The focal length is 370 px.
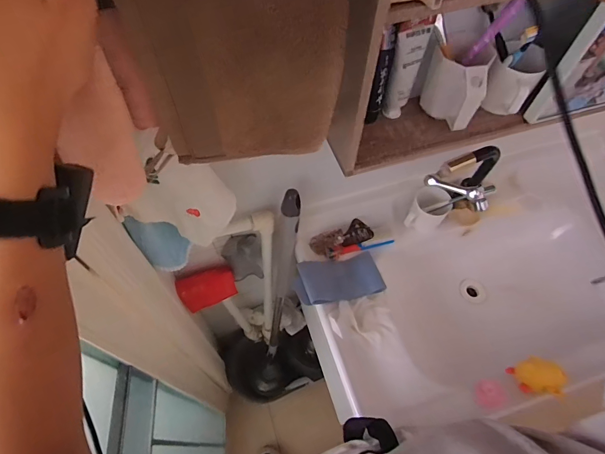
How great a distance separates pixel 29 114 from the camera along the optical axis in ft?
0.625

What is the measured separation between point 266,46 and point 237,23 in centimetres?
2.9

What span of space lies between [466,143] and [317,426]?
1.205 metres

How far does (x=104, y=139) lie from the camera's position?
11.41 inches

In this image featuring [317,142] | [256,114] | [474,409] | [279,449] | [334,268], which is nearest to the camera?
[256,114]

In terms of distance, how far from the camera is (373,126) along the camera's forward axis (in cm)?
58.5

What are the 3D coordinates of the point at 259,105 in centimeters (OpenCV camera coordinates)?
(-3.9, -10.8, 32.9)

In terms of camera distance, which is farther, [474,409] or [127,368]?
[474,409]

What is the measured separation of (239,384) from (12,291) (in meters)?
1.308

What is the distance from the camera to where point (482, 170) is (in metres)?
0.779

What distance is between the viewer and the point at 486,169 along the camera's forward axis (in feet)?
2.517

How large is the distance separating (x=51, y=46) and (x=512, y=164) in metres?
0.910

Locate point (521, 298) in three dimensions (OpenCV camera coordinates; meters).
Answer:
(0.499, 0.164, 0.876)

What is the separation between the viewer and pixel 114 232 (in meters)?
0.468

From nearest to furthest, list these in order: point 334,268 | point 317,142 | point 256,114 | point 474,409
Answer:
point 256,114 < point 317,142 < point 474,409 < point 334,268

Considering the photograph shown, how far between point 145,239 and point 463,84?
0.513m

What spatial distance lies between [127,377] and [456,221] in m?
0.712

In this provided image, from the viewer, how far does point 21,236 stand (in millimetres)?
198

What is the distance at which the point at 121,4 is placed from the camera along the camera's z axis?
0.778 ft

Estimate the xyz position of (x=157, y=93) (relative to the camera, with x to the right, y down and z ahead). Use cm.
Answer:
(-12.0, -11.0, 30.0)

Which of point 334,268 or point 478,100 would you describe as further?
point 334,268

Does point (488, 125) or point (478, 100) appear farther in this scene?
point (488, 125)

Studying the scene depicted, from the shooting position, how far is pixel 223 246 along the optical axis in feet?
2.703
